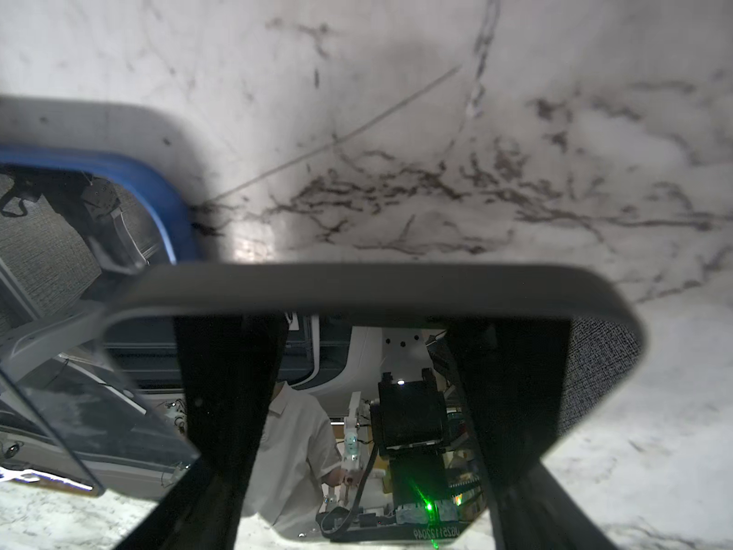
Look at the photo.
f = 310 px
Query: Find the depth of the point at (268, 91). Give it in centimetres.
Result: About 5.4 centimetres.
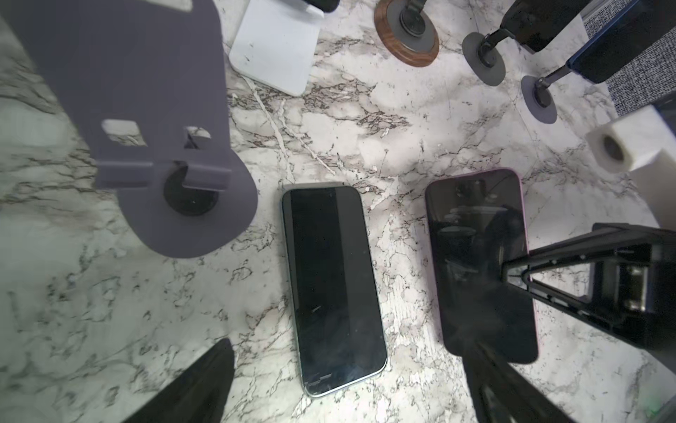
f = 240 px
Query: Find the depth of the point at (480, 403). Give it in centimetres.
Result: About 8.3 centimetres.
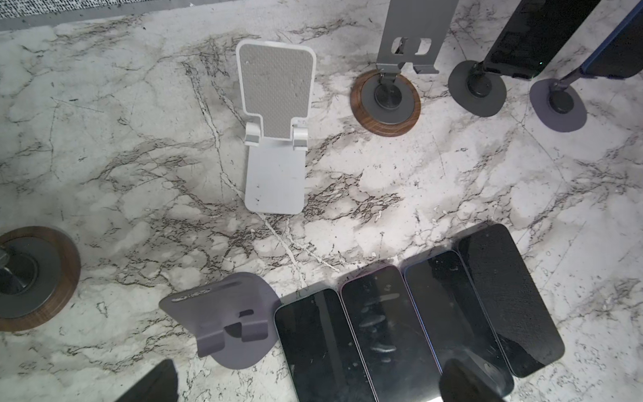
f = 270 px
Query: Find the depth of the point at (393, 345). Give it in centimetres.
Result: About 27.2 centimetres.
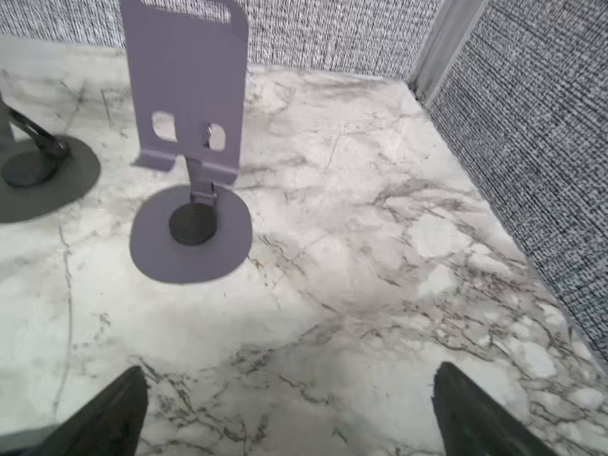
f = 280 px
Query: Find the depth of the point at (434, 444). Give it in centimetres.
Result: About 15.7 centimetres.
